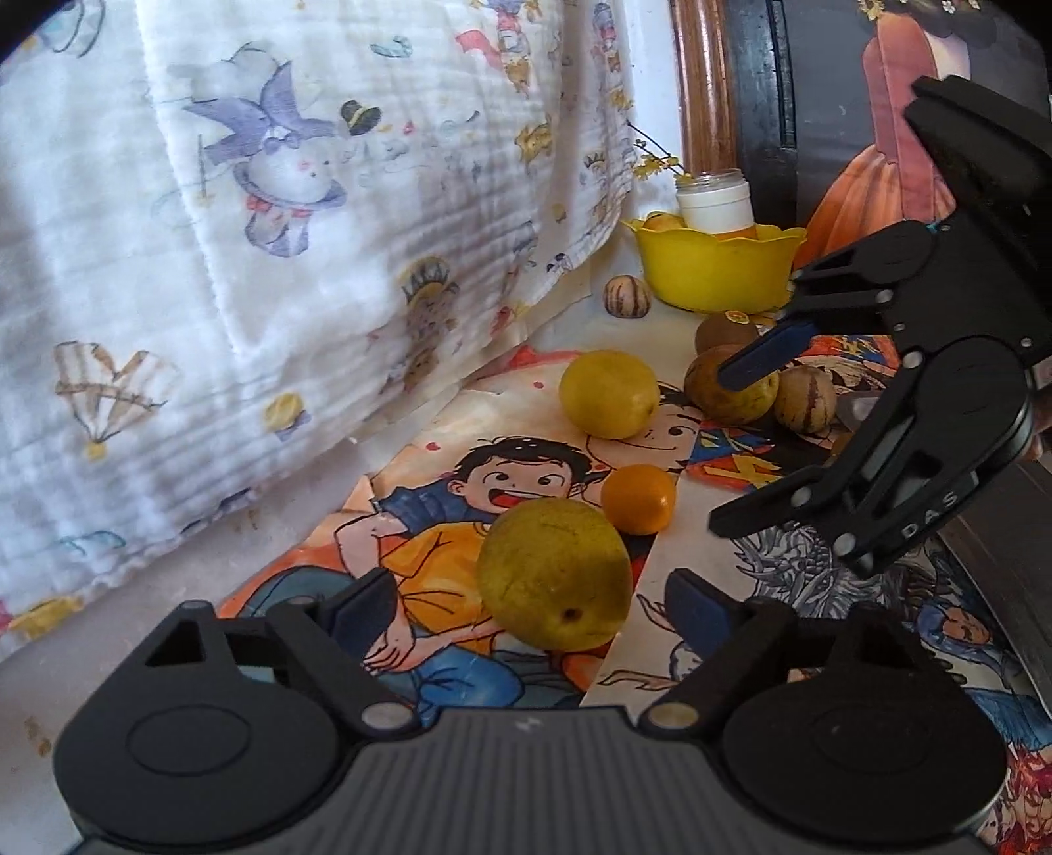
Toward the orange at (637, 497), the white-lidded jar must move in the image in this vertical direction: down.
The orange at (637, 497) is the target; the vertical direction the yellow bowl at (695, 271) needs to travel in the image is down.
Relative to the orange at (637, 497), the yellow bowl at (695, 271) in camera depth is farther.
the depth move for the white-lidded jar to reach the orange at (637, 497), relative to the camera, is closer
